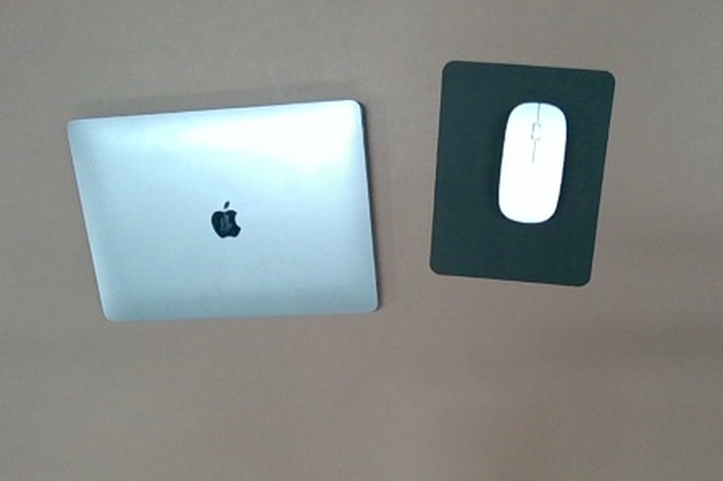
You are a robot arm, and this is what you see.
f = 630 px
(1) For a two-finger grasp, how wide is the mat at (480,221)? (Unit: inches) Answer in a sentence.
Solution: Width-wise, the mat at (480,221) comes in at 6.4 in.
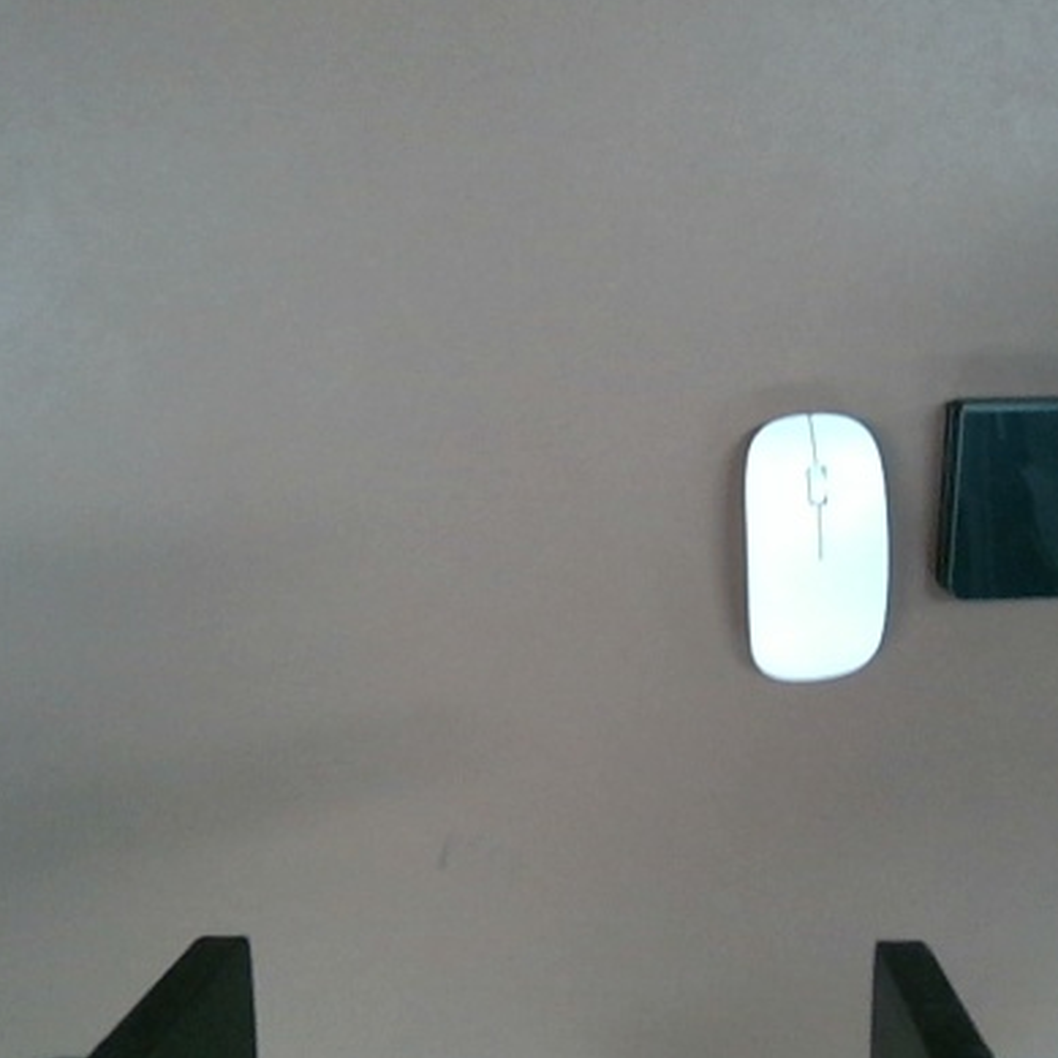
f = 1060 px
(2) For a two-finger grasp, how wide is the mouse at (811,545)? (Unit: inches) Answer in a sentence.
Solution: Width-wise, the mouse at (811,545) comes in at 2.3 in.
